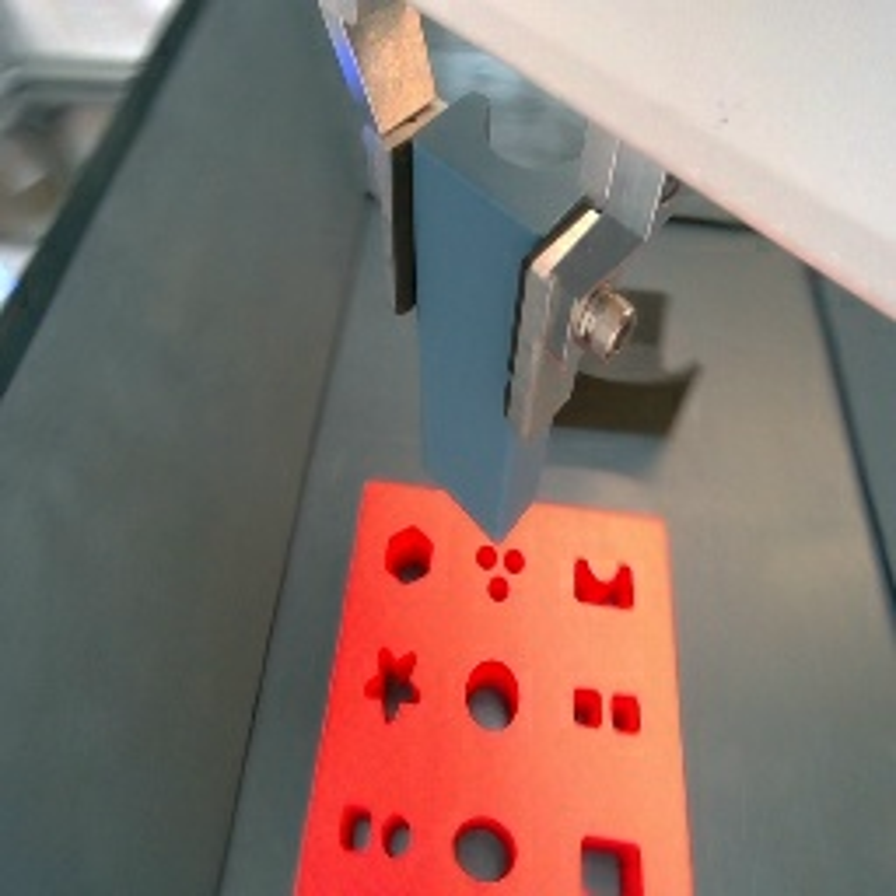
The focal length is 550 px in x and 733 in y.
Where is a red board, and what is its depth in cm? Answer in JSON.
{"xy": [561, 631], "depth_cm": 37.8}
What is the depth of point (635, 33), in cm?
7.2
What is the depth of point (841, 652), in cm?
41.8
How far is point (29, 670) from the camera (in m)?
0.308
